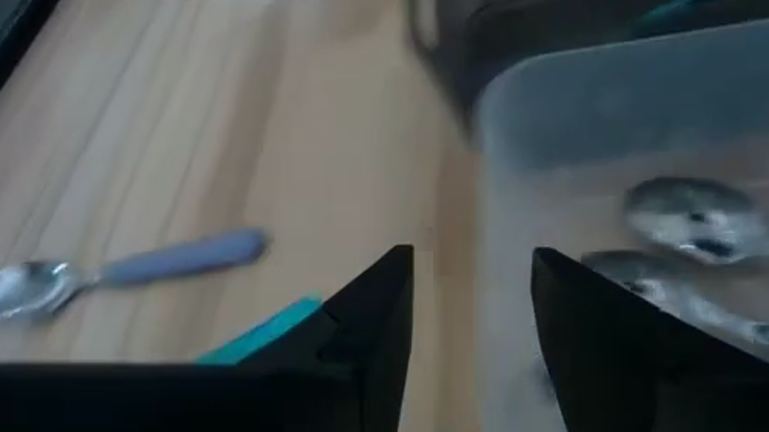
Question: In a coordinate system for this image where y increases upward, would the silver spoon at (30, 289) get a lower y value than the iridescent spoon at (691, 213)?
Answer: yes

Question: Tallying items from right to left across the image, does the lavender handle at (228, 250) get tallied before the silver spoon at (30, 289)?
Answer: yes

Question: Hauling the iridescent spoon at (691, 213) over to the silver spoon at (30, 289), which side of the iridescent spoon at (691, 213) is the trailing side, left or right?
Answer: right

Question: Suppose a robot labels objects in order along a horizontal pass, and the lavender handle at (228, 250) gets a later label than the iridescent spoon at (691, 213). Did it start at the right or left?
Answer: right

